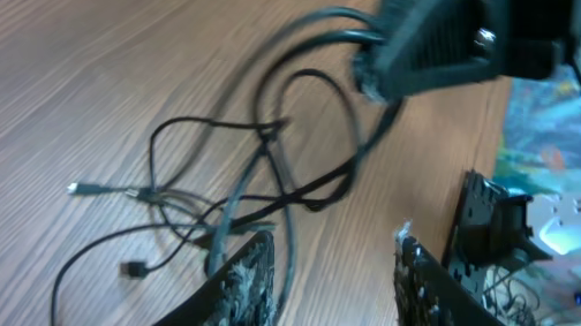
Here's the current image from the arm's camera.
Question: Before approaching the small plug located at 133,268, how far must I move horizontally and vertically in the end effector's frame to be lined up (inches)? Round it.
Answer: 9 to the left, then 10 down

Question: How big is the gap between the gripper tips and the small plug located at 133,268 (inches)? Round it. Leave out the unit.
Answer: 17

